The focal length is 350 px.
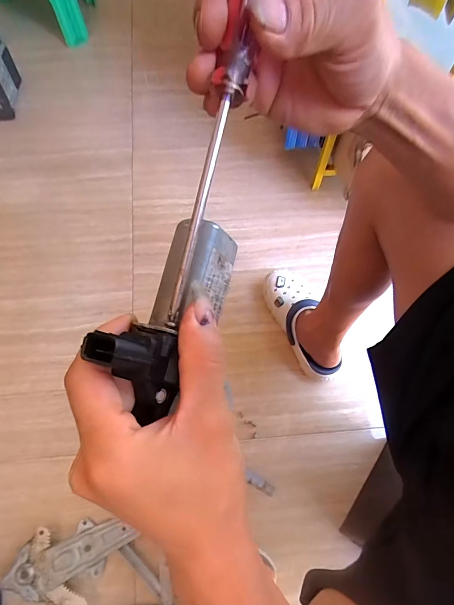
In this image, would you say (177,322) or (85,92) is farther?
(85,92)

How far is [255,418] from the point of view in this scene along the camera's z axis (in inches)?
28.24

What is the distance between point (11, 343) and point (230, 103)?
78.0cm

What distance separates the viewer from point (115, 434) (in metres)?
0.140

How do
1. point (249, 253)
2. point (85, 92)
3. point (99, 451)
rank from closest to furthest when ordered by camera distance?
point (99, 451)
point (249, 253)
point (85, 92)

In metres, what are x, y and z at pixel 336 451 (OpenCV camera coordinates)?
(0.228, 0.315, 0.699)

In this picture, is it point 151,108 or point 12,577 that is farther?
point 151,108

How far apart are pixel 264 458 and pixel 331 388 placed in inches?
8.26

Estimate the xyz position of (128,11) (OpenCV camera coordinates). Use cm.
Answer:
(-27.8, -79.3, 110.1)

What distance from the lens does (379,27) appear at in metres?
0.210

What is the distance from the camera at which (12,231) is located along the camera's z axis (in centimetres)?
90.6

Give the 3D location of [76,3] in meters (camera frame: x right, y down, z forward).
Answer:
(-0.393, -0.760, 1.027)

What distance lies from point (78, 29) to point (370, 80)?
1.116 m

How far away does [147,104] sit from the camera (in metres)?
1.005

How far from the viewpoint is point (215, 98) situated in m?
0.201

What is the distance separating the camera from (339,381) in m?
0.754

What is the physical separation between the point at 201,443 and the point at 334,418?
650mm

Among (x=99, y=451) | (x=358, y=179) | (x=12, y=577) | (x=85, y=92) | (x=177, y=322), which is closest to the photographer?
(x=99, y=451)

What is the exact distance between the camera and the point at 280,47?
200 millimetres

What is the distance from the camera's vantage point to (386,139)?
0.969 ft

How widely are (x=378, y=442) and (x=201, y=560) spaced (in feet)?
2.173

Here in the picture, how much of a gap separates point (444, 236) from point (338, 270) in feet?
0.594

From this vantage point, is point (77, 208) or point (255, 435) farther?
point (77, 208)
